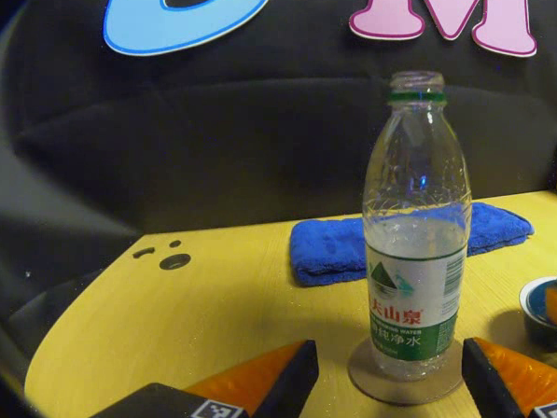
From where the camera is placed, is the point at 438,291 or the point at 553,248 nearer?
the point at 438,291

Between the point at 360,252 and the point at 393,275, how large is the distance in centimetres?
19.0

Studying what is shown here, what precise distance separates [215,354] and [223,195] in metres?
0.27

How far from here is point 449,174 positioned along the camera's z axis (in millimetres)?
108

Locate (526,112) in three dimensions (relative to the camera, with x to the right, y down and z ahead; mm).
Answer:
(394, -193, 353)

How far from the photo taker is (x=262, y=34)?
319 millimetres

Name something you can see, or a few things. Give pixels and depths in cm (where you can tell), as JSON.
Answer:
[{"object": "clear water bottle", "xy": [412, 240]}, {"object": "teacup", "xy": [534, 313]}, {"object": "round coaster", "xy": [382, 389], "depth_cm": 15.6}]

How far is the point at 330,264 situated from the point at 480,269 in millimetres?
168

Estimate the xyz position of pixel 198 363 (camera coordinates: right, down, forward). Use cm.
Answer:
(-8.2, 14.3, 22.2)

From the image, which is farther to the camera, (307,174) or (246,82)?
(307,174)

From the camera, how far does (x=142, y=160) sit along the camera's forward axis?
1.359ft

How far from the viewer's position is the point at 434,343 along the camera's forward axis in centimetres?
13.3

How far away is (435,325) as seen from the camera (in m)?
0.13

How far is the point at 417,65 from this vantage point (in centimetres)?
33.2

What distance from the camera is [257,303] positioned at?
0.970 ft

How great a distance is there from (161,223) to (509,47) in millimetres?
632

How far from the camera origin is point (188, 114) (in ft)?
1.24

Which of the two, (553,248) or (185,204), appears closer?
(553,248)
